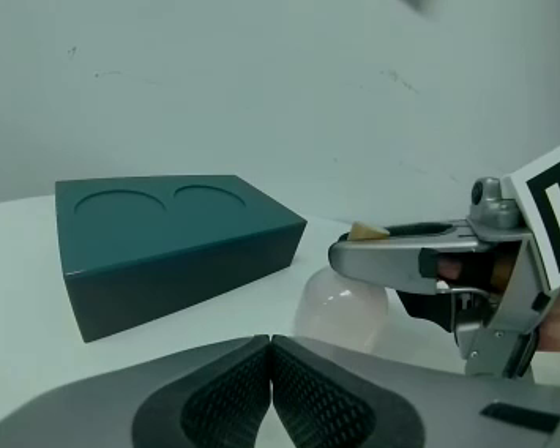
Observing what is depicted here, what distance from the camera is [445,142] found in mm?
485

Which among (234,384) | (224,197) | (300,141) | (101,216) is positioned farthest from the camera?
(300,141)

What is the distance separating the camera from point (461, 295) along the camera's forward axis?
14.0 centimetres

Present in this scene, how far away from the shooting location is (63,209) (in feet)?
0.55

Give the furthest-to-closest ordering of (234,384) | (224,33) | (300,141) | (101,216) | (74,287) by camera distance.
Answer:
1. (300,141)
2. (224,33)
3. (101,216)
4. (74,287)
5. (234,384)

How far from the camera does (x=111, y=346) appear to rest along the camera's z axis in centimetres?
15.3

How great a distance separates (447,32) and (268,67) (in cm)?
39.8

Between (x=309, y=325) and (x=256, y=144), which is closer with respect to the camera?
(x=309, y=325)

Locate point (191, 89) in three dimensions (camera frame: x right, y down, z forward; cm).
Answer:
(-14.6, -22.6, 34.8)

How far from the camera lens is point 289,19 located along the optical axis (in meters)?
0.32

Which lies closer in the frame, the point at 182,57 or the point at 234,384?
the point at 234,384

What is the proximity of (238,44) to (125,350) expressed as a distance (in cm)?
43.4

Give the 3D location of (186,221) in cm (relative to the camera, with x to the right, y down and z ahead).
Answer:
(-8.8, -0.2, 21.5)

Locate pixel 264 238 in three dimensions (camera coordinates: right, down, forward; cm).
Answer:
(-1.7, 1.6, 25.0)

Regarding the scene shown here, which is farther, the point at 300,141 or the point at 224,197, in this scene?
the point at 300,141

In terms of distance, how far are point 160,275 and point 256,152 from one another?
30.6 centimetres

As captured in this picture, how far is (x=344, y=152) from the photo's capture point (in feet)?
1.48

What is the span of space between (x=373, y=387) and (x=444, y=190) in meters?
0.64

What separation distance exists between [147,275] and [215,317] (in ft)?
0.27

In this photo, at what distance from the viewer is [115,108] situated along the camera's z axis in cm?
33.4

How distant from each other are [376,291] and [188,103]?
1.274ft

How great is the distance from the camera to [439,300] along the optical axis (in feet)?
0.53

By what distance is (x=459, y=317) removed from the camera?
139 millimetres
